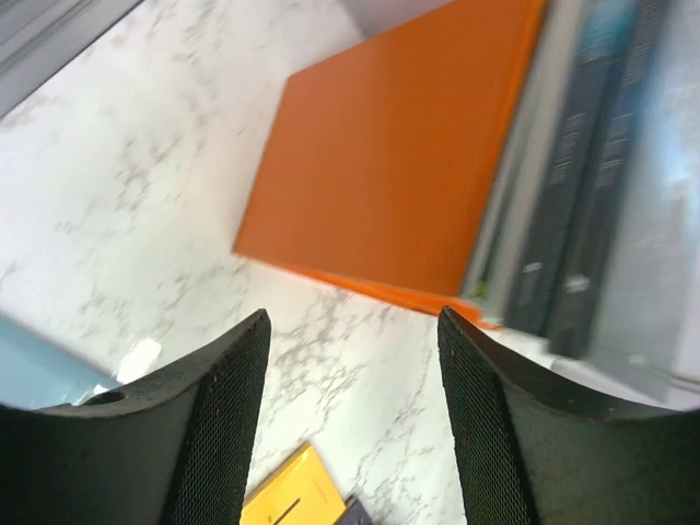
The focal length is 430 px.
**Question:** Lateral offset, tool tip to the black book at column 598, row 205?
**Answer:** right by 117 mm

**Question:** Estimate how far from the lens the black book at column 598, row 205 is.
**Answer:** about 203 mm

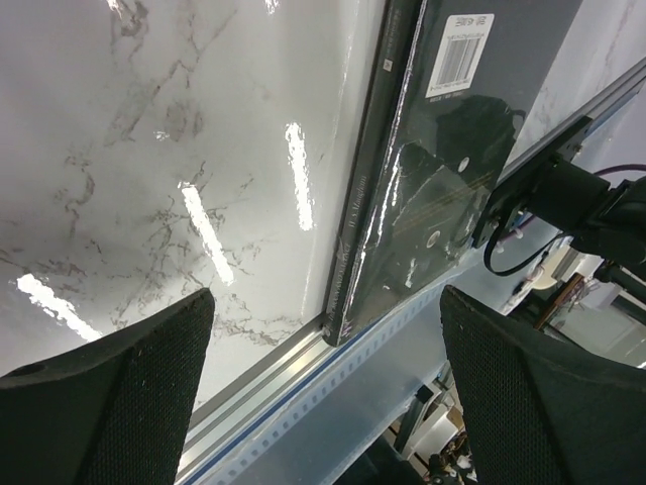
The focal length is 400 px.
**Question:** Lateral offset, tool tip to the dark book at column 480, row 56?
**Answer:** right by 72 mm

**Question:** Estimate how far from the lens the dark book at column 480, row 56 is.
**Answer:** about 182 mm

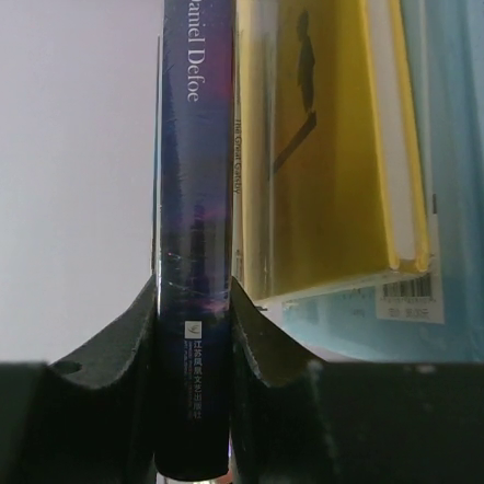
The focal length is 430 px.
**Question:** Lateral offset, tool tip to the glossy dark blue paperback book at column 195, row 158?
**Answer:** right by 1 mm

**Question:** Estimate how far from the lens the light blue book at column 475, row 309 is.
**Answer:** about 95 mm

